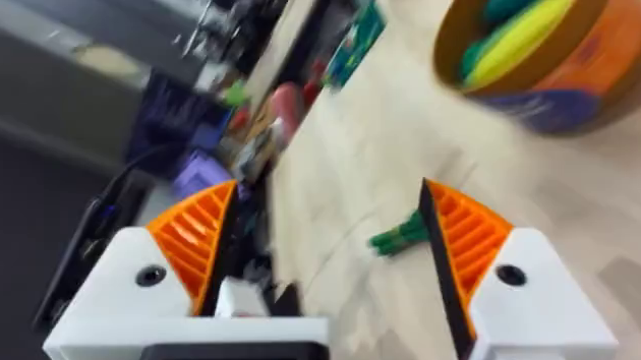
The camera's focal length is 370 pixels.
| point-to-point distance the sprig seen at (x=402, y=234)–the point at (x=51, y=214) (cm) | 168.6 |
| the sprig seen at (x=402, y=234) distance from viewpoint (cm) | 37.8 |
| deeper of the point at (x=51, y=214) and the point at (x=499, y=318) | point at (x=51, y=214) |
